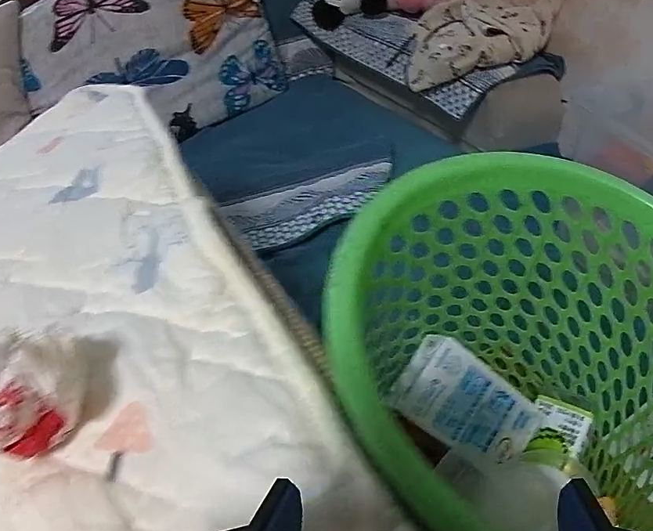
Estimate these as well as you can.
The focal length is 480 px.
Q: Which has the larger depth value, the spot at [366, 1] or the spot at [586, 277]?
A: I'd go with the spot at [366, 1].
Q: Which of these is closer to the viewer: the spot at [516, 461] or the spot at [179, 106]?
A: It's the spot at [516, 461].
Q: distance camera the spot at [452, 254]
(in inches)
A: Somewhere near 12.3in.
Q: Is the spot at [579, 421] less than 25in from the camera? (Y/N)
A: Y.
